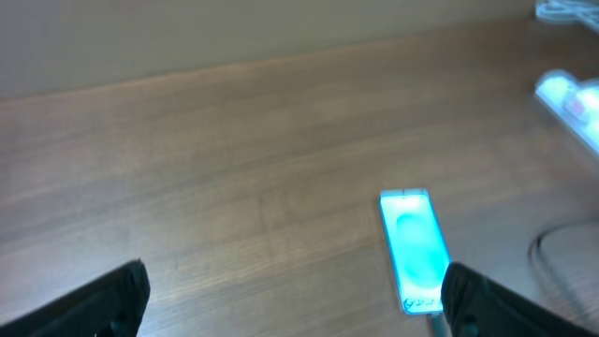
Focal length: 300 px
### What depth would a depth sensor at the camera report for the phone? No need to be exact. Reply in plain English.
The estimated depth of the phone from the camera is 14 in.

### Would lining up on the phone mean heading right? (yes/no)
yes

